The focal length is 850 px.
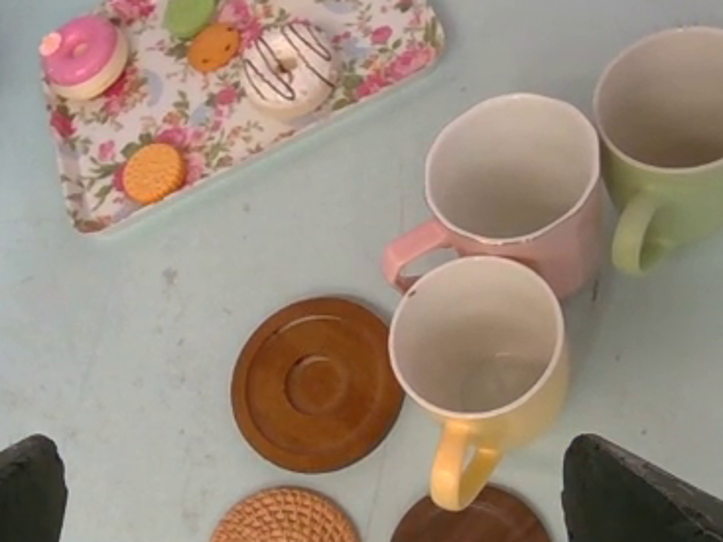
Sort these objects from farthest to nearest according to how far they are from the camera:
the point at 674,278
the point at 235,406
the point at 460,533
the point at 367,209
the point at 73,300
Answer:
the point at 73,300 → the point at 367,209 → the point at 235,406 → the point at 674,278 → the point at 460,533

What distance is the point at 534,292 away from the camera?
40.5 centimetres

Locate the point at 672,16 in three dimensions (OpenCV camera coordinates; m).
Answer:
(0.194, -0.158, 0.557)

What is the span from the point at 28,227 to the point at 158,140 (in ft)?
0.40

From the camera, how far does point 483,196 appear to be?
17.77 inches

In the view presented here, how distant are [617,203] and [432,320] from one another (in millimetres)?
109

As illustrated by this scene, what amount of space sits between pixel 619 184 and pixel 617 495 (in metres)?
0.32

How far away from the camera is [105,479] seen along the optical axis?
1.752 feet

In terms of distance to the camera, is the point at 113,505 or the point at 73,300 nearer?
the point at 113,505

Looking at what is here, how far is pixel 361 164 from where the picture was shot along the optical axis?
1.901ft

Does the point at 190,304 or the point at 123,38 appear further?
the point at 123,38

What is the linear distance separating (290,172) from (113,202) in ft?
0.46

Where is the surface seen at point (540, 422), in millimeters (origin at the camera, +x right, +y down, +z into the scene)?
(86, 74, 412)

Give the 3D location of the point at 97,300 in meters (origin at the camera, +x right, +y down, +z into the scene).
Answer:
(-0.189, 0.021, 0.597)

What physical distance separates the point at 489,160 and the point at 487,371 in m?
0.11

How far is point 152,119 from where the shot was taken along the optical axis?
2.132ft

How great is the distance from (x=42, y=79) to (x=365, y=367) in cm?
40.5

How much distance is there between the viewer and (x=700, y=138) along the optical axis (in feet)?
1.50

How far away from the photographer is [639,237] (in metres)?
0.41

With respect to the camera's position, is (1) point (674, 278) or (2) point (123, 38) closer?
(1) point (674, 278)

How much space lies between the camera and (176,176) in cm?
60.8

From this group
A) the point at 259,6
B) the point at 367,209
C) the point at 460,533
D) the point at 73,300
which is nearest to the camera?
the point at 460,533

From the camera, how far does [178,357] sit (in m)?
0.56
